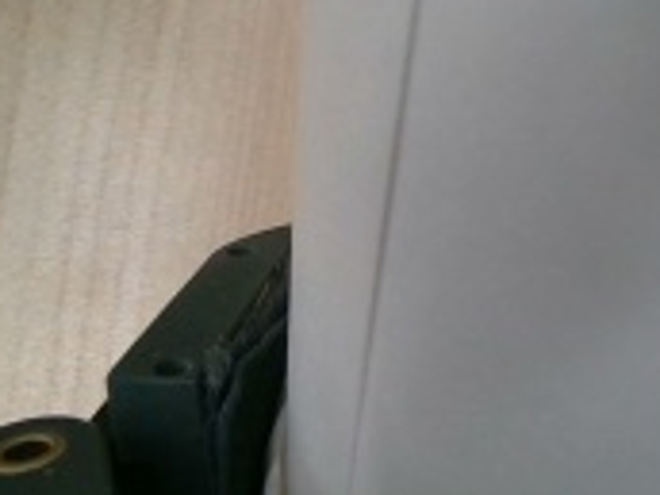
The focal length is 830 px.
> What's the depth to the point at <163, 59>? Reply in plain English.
Depth: 146 millimeters.
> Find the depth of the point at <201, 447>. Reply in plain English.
Roughly 70 millimeters from the viewpoint.
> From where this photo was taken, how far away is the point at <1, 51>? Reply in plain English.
The camera is 147 millimeters from the point at <1, 51>.
